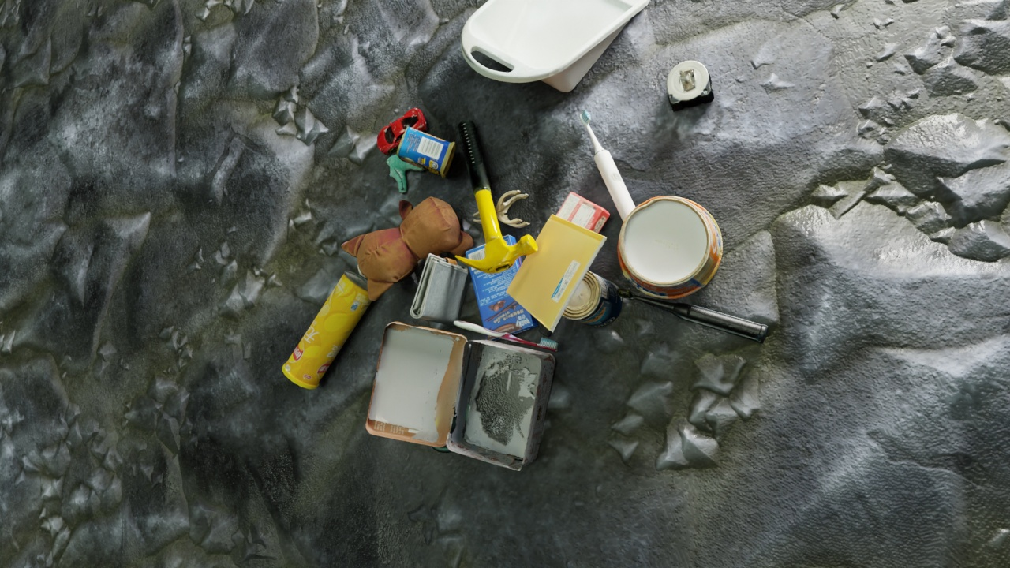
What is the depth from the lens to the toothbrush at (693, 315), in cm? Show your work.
Edge pixels: (617, 292), (767, 334)
Physical span across the line of sight ≈ 21.9 cm
Apparent span = sqrt((767 - 617)^2 + (334 - 292)^2) = 156 px
Focal length ≈ 720 px
Distance from the camera = focal length * physical span / apparent span = 720 * 21.9 / 156 = 101.1 cm
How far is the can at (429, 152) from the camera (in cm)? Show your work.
Edge pixels: (400, 142), (452, 160)
Physical span across the line of sight ≈ 9.3 cm
Apparent span = sqrt((452 - 400)^2 + (160 - 142)^2) = 55 px
Distance from the camera = focal length * physical span / apparent span = 720 * 9.3 / 55 = 121.7 cm
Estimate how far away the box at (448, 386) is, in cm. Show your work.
Edge pixels: (375, 373), (546, 413)
Physical span across the line of sight ≈ 27.0 cm
Apparent span = sqrt((546 - 375)^2 + (413 - 373)^2) = 176 px
Distance from the camera = focal length * physical span / apparent span = 720 * 27.0 / 176 = 110.5 cm
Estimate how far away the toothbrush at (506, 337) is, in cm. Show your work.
Edge pixels: (453, 324), (557, 346)
Physical span across the line of sight ≈ 16.7 cm
Apparent span = sqrt((557 - 453)^2 + (346 - 324)^2) = 106 px
Distance from the camera = focal length * physical span / apparent span = 720 * 16.7 / 106 = 113.4 cm
